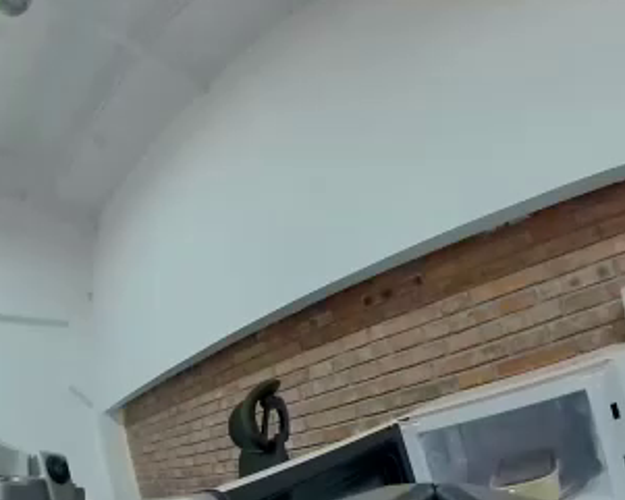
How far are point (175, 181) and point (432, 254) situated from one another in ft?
5.440

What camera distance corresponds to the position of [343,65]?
1338mm

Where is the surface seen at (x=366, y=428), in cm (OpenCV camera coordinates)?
(15.1, 59.4, 94.0)

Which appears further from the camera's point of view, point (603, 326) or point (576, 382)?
point (603, 326)

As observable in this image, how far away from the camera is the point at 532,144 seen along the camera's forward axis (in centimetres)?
72.8

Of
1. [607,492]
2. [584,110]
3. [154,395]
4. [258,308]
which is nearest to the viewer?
[607,492]

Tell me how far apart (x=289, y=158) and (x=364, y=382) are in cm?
91.8

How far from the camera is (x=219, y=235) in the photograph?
1.525 m

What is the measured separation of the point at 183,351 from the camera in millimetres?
1530

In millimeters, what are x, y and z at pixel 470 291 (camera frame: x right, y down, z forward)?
(460, 110, 847)

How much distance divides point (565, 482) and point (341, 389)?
82.4cm

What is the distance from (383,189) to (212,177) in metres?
1.034

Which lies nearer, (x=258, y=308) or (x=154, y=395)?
(x=258, y=308)

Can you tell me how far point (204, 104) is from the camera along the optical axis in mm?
2105

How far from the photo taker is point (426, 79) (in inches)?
40.76

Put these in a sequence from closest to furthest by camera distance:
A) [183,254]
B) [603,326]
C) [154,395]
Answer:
[603,326] → [183,254] → [154,395]

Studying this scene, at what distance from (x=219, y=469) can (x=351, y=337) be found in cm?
108.2

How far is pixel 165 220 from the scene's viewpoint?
6.485 ft

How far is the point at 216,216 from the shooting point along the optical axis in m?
1.578

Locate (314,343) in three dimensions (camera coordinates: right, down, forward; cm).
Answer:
(-0.3, 34.7, 118.1)

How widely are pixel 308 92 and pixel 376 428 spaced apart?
139.3cm

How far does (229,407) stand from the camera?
144.2 centimetres
